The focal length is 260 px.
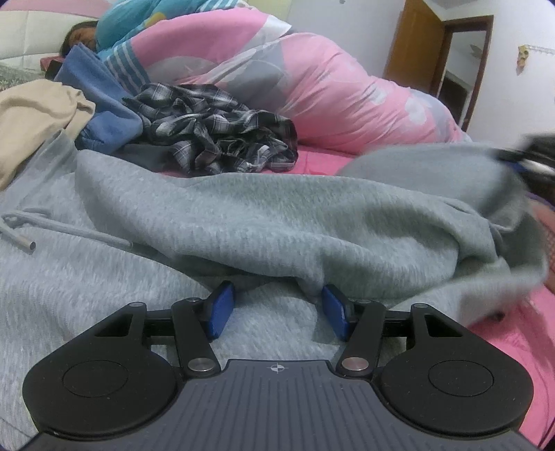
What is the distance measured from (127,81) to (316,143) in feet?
1.573

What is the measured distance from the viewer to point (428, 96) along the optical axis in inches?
27.55

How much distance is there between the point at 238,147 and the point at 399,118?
47.5cm

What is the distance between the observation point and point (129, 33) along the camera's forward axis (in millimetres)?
440

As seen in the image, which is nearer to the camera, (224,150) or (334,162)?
(224,150)

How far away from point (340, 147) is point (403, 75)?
1990 millimetres

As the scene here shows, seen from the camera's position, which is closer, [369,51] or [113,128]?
[113,128]

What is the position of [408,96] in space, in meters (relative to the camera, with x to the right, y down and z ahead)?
(0.389, -0.401, 0.641)

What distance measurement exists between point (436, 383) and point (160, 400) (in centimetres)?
6.5

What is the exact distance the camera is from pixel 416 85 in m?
1.980

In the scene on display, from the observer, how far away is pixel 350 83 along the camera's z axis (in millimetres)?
531

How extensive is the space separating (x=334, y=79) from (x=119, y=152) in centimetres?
47.3

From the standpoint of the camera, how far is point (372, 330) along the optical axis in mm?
77

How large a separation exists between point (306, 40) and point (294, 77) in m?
0.131

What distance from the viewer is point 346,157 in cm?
60.6

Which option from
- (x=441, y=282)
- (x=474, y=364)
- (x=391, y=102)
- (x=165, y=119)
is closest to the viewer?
(x=474, y=364)

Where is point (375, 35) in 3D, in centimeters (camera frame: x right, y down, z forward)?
(91.7, -185.4, 184.6)

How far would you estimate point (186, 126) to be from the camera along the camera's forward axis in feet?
1.160

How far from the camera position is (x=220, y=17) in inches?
16.67

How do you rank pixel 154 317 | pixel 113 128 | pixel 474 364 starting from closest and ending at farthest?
pixel 474 364
pixel 154 317
pixel 113 128

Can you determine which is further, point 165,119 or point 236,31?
point 236,31

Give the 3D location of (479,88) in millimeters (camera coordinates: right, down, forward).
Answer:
(1614, -1144, 1395)

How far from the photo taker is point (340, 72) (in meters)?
0.524
